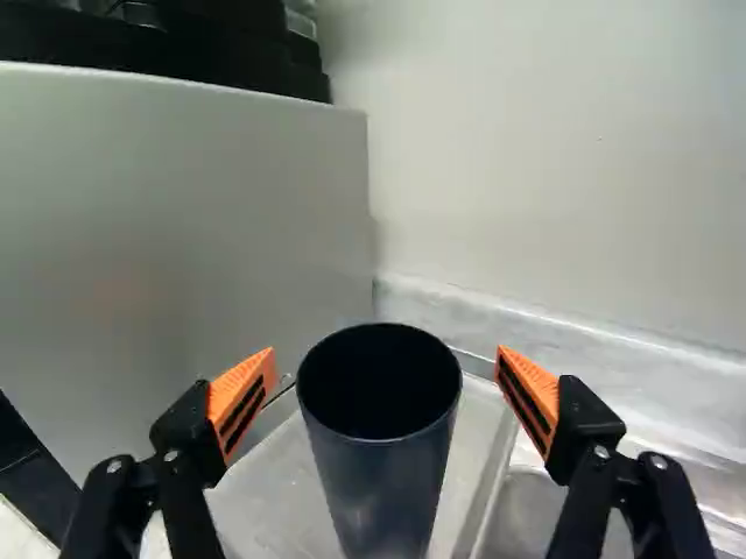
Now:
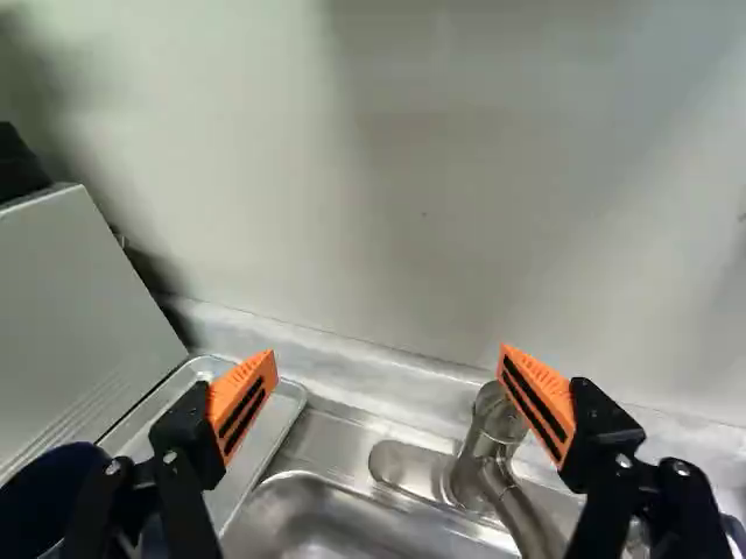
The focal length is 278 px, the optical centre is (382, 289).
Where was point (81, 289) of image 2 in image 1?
[338, 208]
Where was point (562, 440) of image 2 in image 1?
on the gripper
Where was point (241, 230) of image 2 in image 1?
[494, 174]
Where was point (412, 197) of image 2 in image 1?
out of view
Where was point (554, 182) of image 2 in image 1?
out of view
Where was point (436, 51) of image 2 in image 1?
out of view
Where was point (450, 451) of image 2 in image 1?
out of view
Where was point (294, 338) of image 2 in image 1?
[511, 310]
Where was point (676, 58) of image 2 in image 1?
out of view
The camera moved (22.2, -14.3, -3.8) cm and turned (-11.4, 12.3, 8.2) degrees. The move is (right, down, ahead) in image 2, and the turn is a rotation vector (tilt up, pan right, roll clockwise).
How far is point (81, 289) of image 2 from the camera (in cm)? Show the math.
In image 1: (338, 208)
Lens distortion: too large to triangulate
Depth ≈ 32.1 cm
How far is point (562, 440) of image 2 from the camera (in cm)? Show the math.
In image 1: it moves with the camera, so can't triangulate
Depth ≈ 11.0 cm
